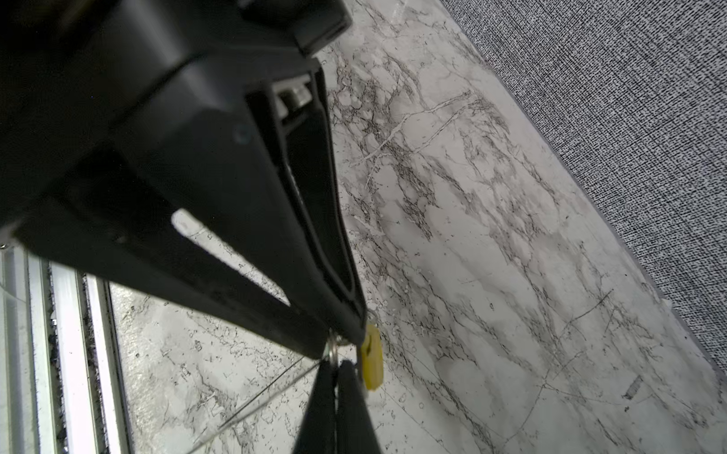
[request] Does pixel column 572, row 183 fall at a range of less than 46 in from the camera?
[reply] Yep.
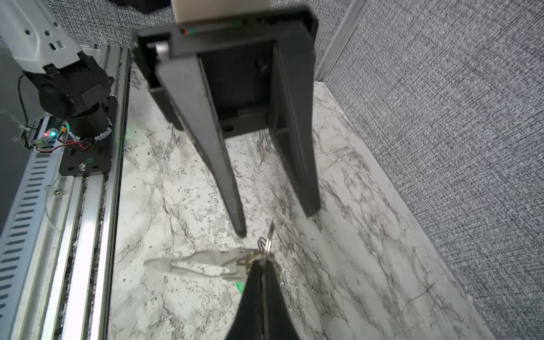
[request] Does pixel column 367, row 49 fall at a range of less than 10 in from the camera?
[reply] Nope.
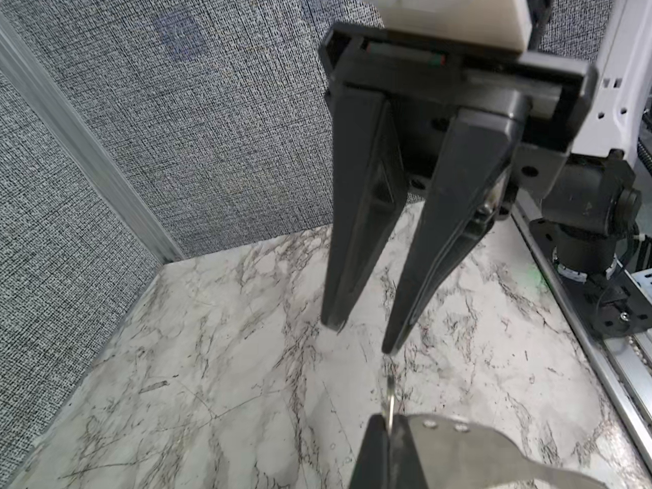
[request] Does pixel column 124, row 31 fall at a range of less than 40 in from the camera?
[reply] Yep.
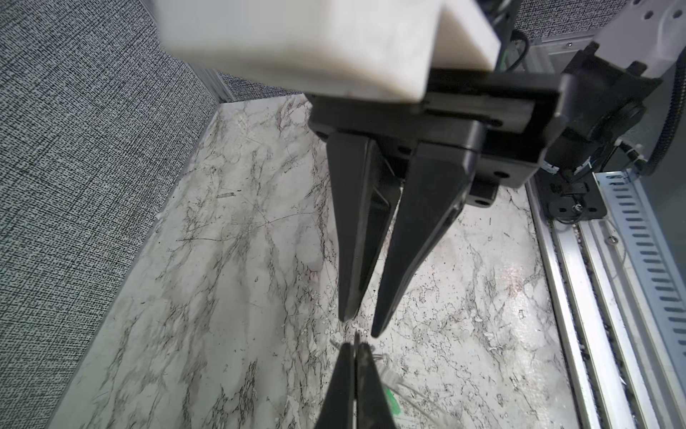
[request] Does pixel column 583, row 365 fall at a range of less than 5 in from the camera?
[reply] Nope.
